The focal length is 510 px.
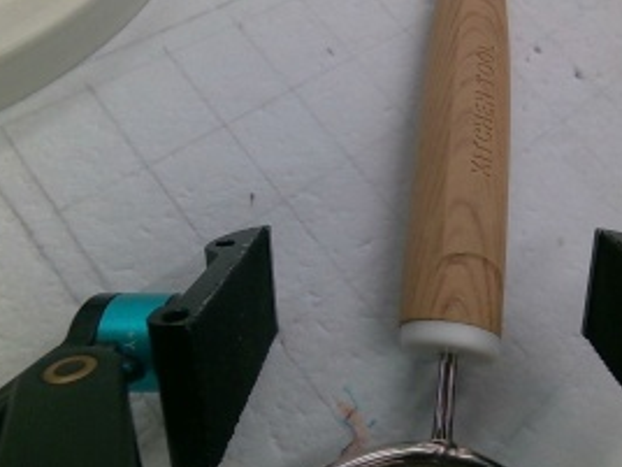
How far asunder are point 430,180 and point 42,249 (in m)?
0.081

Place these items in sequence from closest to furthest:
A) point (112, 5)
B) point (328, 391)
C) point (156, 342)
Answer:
point (156, 342) → point (328, 391) → point (112, 5)

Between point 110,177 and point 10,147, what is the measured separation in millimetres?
21

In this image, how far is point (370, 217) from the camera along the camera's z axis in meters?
0.118

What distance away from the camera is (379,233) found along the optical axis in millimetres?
117

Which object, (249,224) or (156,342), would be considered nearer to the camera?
(156,342)

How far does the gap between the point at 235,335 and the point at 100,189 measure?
0.057 metres

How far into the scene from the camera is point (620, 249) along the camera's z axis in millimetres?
80

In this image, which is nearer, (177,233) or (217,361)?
(217,361)

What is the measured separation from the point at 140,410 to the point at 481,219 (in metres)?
0.071

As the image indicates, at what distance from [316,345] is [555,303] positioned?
0.058 metres

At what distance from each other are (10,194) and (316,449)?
0.081 metres

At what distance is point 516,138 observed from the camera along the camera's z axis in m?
0.131

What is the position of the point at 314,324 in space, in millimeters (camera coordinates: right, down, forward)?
(1, 19, 108)

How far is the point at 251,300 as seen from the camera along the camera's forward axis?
3.29 inches

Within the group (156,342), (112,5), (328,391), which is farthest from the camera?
(112,5)

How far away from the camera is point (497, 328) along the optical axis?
9.4 cm

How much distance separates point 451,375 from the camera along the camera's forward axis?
0.285 feet

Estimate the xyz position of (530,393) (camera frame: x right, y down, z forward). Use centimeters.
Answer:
(4.9, 3.6, 10.6)

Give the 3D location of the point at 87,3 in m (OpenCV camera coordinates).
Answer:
(-0.049, -0.051, 0.121)

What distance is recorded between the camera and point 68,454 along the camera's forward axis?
0.168 ft

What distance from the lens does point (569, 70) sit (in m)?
0.142
